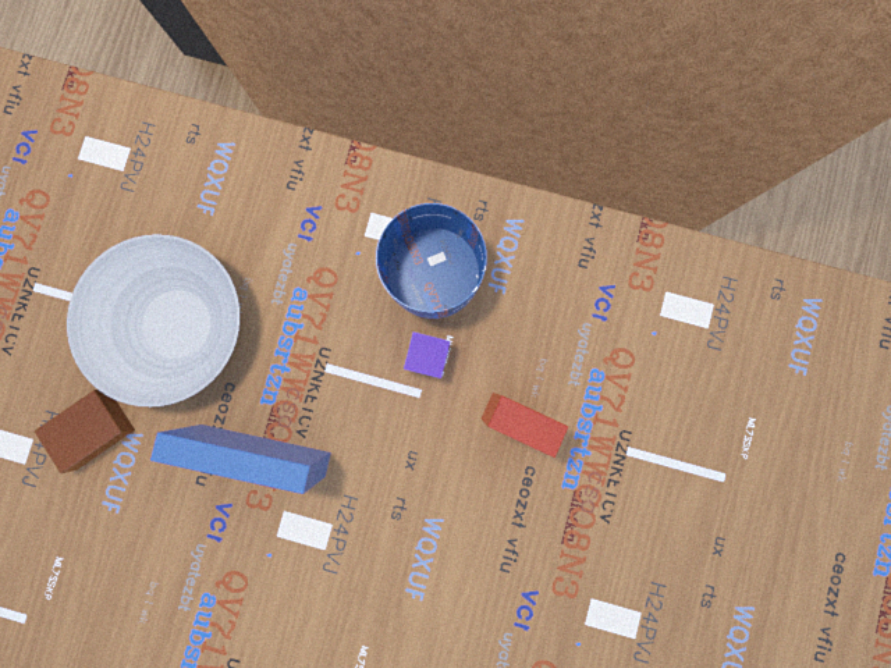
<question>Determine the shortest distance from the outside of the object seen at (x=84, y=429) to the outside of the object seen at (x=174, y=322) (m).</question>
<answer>0.023</answer>
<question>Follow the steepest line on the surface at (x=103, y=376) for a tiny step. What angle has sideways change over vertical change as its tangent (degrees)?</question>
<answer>43</answer>
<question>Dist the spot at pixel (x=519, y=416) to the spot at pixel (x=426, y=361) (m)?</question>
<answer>0.105</answer>
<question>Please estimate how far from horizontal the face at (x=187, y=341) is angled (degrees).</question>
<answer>0</answer>
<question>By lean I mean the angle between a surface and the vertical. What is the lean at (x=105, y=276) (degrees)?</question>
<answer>44</answer>
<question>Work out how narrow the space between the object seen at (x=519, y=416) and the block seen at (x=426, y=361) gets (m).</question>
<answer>0.051</answer>
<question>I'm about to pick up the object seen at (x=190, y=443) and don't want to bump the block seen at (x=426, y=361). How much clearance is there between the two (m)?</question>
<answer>0.107</answer>
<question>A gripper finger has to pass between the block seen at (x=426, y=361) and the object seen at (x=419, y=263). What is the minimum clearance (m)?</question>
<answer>0.017</answer>
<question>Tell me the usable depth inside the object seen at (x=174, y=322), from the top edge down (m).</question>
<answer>0.041</answer>
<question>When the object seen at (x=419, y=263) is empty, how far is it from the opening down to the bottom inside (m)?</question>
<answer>0.067</answer>
